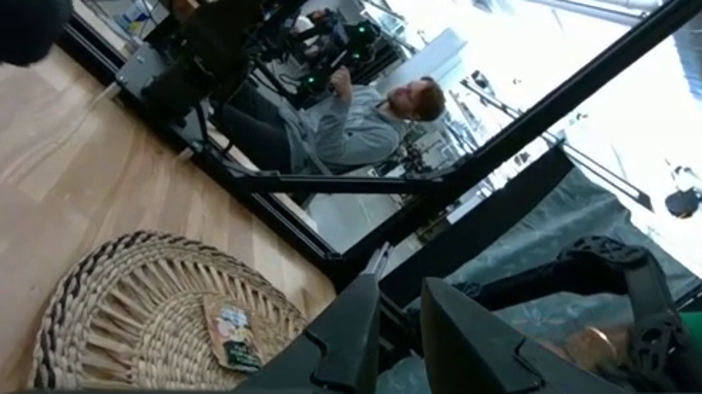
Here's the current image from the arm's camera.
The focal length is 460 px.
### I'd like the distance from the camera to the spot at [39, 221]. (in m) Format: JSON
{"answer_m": 0.318}

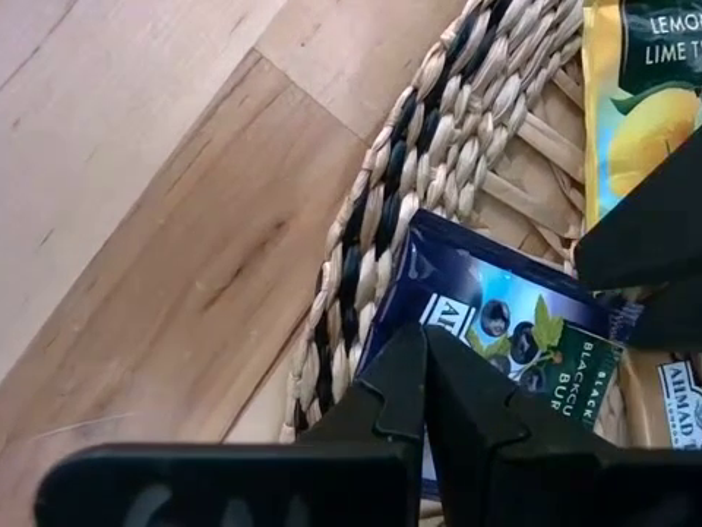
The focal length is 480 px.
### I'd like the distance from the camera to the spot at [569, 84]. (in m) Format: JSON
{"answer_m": 0.102}

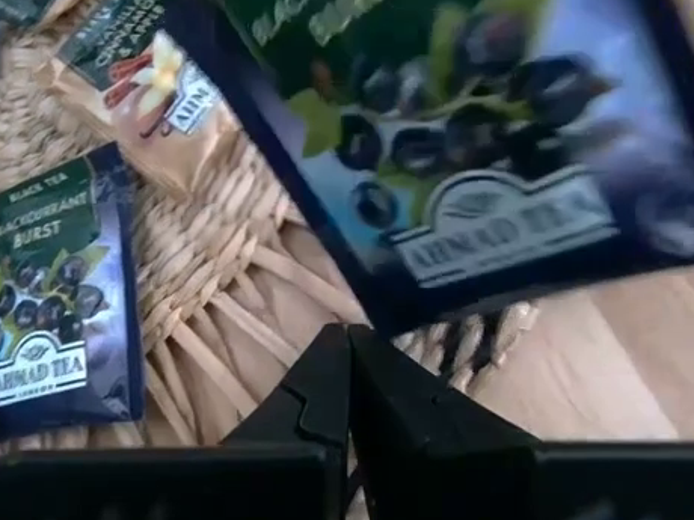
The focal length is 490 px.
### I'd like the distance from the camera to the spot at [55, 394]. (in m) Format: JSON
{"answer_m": 0.119}

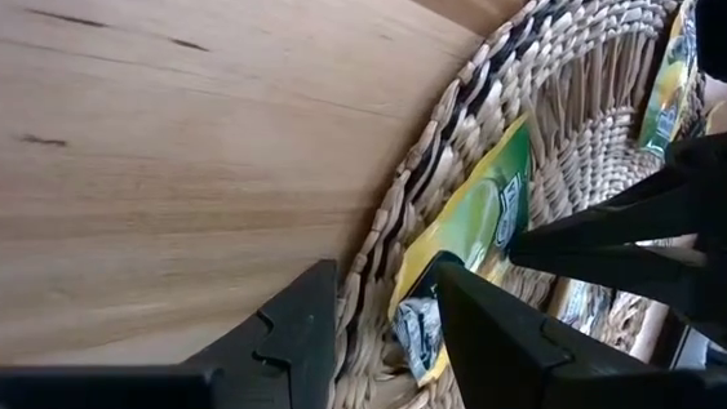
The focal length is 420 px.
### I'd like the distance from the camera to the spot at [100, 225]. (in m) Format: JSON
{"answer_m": 0.067}

